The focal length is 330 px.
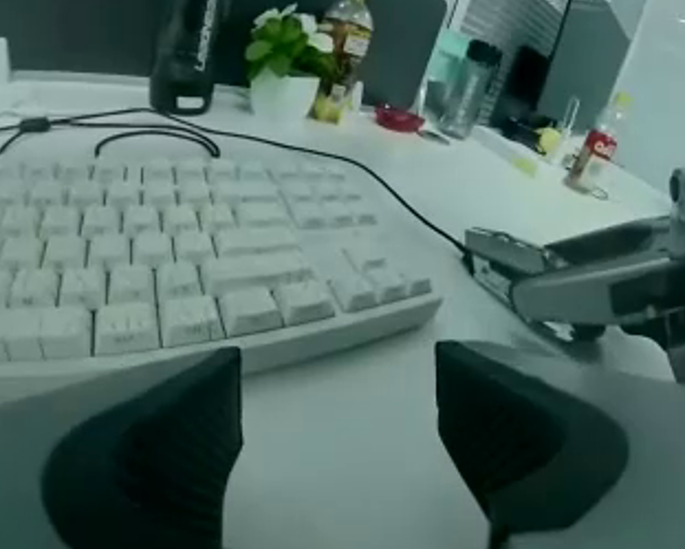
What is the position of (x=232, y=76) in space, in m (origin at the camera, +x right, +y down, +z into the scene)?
(-0.161, -0.277, 0.403)

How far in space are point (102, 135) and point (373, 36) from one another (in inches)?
17.38

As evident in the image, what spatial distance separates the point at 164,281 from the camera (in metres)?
0.12

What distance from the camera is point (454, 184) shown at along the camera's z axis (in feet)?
1.29

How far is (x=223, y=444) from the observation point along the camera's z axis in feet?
0.28

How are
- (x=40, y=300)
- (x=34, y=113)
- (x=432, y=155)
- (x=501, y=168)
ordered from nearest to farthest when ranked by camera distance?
(x=40, y=300) < (x=34, y=113) < (x=432, y=155) < (x=501, y=168)

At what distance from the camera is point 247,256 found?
147mm

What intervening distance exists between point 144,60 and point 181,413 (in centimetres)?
45.2

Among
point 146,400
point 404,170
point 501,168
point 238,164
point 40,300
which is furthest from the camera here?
point 501,168

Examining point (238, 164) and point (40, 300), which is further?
point (238, 164)

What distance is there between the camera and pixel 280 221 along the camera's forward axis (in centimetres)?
17.2

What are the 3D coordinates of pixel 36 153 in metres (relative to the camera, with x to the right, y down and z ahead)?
(-0.240, -0.080, 0.191)

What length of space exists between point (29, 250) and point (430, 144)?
0.53 meters

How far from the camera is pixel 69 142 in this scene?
0.711 ft

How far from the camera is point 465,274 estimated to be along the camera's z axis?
0.785 ft

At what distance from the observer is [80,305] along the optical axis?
0.10 m

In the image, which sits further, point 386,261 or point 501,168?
point 501,168

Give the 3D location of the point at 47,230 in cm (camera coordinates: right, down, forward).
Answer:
(-12.5, -1.2, 11.4)

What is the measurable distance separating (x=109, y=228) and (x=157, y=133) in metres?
0.20

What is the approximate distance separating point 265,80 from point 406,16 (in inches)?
12.63

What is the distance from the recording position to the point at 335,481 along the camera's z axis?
116 millimetres

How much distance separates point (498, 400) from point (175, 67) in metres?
0.38

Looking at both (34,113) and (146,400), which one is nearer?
(146,400)
